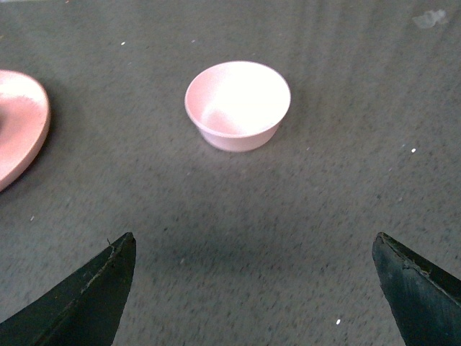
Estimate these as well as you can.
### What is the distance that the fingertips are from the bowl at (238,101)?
Around 30.5 cm.

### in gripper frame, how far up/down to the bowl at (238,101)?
3.4 cm down.

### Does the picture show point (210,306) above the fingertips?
No.

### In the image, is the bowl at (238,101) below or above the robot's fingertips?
Above.

